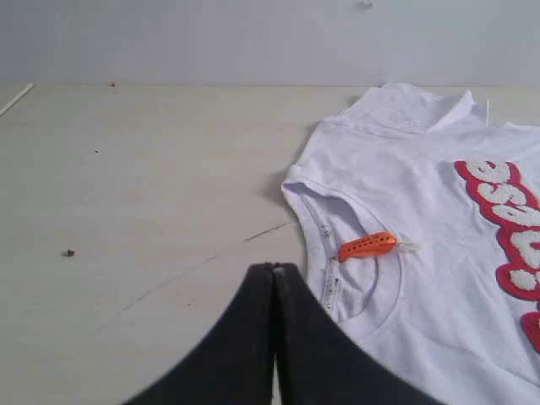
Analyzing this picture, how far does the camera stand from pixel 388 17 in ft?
2.004

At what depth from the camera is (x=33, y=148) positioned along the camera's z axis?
0.511 metres

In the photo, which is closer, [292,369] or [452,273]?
[292,369]

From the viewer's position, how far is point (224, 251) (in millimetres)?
370

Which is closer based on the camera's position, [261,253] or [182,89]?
[261,253]

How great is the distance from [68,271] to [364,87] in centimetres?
51.2

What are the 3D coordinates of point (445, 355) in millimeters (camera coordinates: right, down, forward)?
(122, 119, 291)

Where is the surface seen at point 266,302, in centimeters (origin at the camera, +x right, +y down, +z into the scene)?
(0.0, 2.6, 9.2)

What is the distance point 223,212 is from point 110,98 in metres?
0.328

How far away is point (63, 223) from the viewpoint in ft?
1.309

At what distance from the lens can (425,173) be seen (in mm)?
474

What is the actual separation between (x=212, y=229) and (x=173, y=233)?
0.036 meters

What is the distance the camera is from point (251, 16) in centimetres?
60.7

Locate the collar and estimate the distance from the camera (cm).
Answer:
[327,245], 37.7 cm

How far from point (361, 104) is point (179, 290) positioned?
0.412 m

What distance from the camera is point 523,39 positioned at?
633mm

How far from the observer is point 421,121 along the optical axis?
577 mm

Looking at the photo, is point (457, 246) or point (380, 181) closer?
point (457, 246)
